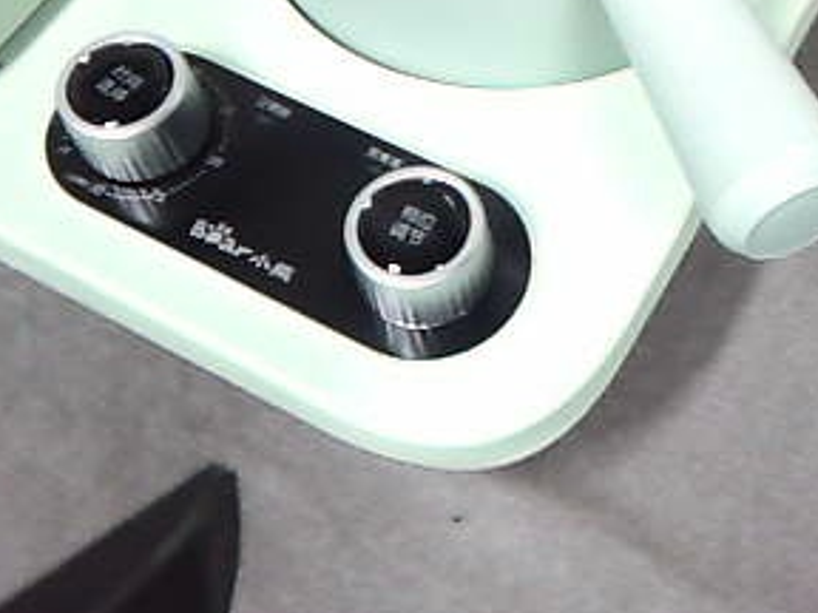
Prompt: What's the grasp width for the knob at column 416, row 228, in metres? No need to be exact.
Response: Roughly 0.03 m.

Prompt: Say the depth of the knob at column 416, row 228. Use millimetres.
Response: Roughly 293 mm.

